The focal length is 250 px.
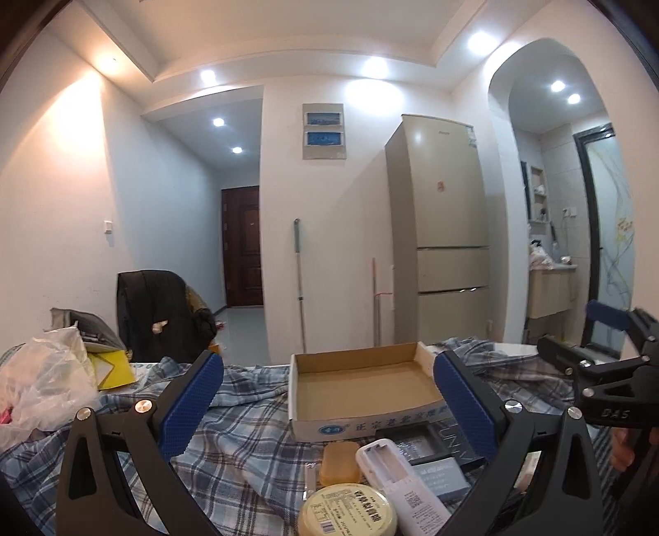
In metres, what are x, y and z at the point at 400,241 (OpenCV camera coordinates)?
(0.469, -0.243, 1.602)

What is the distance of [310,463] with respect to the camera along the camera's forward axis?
219 millimetres

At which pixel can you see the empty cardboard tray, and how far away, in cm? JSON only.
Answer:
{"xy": [363, 406], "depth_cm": 33.1}

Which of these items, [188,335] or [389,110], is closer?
[188,335]

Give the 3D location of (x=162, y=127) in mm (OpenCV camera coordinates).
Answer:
(-1861, -1682, 1979)

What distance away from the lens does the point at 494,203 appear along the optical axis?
1525mm

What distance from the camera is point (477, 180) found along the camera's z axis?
4.246ft

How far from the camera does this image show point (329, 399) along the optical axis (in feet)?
1.162

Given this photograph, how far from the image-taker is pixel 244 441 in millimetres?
257

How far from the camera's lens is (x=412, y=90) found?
5.559ft

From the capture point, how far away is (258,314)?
3828mm

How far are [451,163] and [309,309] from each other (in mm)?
1358

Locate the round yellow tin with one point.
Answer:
(348,513)

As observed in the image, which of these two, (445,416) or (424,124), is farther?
(424,124)

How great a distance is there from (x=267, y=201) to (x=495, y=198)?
5.528ft

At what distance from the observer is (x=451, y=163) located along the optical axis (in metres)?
1.276

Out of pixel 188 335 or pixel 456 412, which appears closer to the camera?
pixel 456 412

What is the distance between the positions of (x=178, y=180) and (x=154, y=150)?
2.166 feet

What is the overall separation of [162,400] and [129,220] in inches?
95.06
